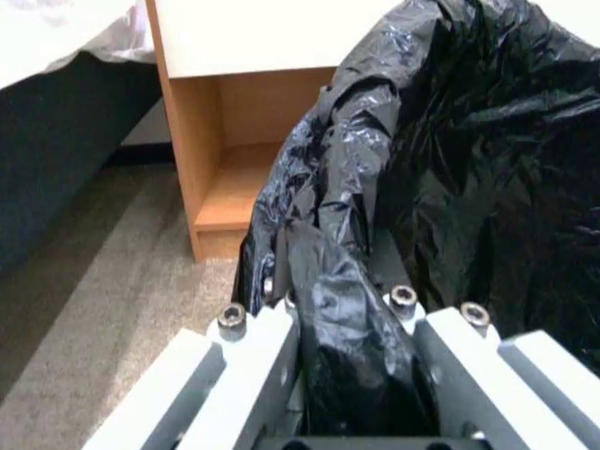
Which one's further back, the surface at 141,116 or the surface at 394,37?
surface at 141,116
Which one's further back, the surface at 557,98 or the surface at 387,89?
surface at 557,98
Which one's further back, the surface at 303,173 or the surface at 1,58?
surface at 1,58
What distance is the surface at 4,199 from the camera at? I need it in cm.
33.9
